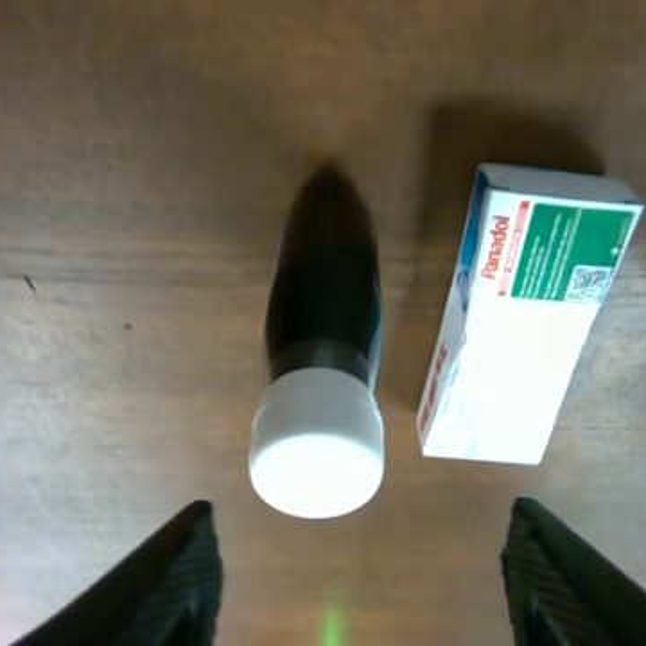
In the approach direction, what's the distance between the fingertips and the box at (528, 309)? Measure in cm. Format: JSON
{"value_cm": 11.1}
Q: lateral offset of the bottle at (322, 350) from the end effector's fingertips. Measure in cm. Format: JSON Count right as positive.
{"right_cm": -1.0}
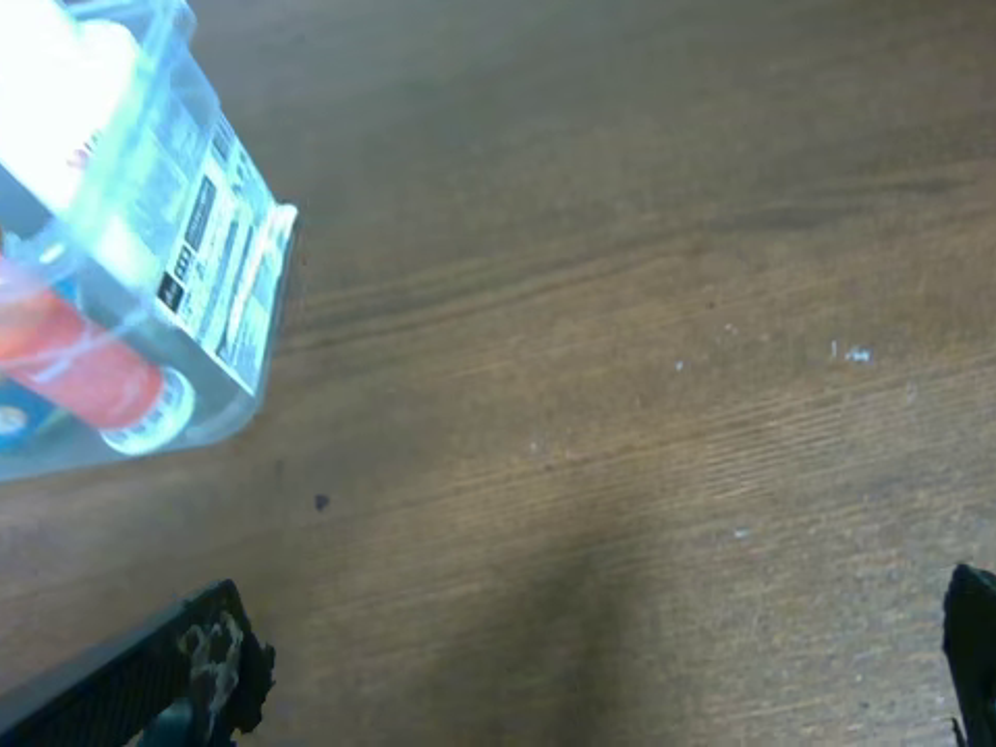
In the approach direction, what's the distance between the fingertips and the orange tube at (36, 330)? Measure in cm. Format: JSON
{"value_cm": 9.6}
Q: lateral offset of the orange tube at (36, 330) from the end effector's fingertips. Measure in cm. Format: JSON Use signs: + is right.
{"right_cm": -14.5}
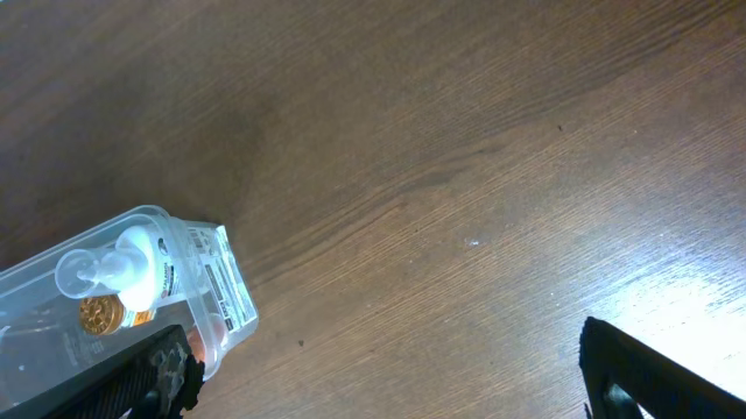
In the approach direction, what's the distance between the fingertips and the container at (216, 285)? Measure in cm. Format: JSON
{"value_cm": 17.5}
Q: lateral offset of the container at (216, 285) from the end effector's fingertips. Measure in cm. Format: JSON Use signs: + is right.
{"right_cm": -12.4}
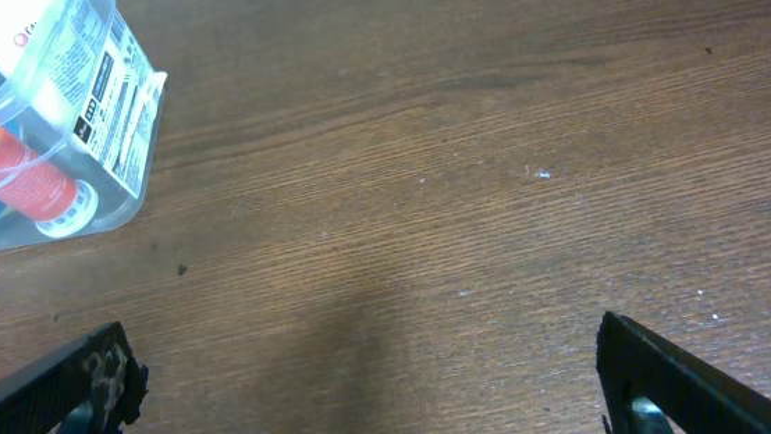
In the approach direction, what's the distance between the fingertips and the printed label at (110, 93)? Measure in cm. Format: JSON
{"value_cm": 14.8}
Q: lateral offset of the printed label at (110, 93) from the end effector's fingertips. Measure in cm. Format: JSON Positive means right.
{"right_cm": -11.7}
